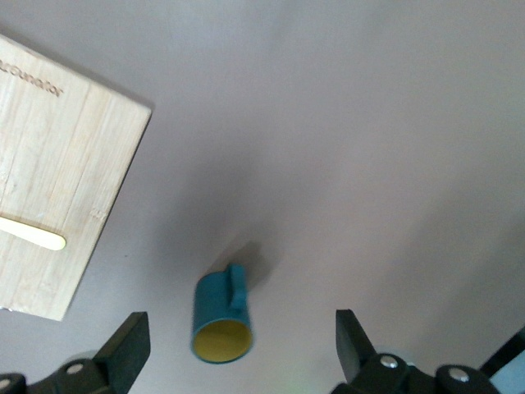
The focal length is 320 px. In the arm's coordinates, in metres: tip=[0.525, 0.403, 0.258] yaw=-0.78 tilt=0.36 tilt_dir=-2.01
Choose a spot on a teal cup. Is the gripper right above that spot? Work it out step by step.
Teal cup: pixel (214, 304)
Where the gripper would land: (227, 155)
Error right in the image ≈ -0.028 m
Error up in the image ≈ -0.163 m
Image right, in the arm's axes = (cos(yaw), sin(yaw)) = (cos(-0.78), sin(-0.78)) = (0.711, -0.703)
Image up, in the arm's axes = (-sin(yaw), cos(yaw)) = (0.703, 0.711)
Move = error right · image right + error up · image up = -0.028 · (0.711, -0.703) + (-0.163) · (0.703, 0.711) = (-0.134, -0.096) m
Goal = tip + move = (0.525, 0.403) + (-0.134, -0.096) = (0.391, 0.307) m
Distance to move = √((-0.134)² + (-0.096)²) = 0.165 m
Lined up (within 0.02 m)? 0.165 ≥ 0.02, so no
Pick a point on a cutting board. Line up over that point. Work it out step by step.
Cutting board: pixel (71, 131)
Where the gripper would land: (227, 155)
Error right in the image ≈ -0.163 m
Error up in the image ≈ 0.045 m
Image right, in the arm's axes = (cos(yaw), sin(yaw)) = (cos(-0.78), sin(-0.78)) = (0.711, -0.703)
Image up, in the arm's axes = (-sin(yaw), cos(yaw)) = (0.703, 0.711)
Move = error right · image right + error up · image up = -0.163 · (0.711, -0.703) + 0.045 · (0.703, 0.711) = (-0.084, 0.147) m
Goal = tip + move = (0.525, 0.403) + (-0.084, 0.147) = (0.441, 0.550) m
Distance to move = √((-0.084)² + 0.147²) = 0.169 m
Lined up before moving (within 0.02 m)? 0.169 ≥ 0.02, so no
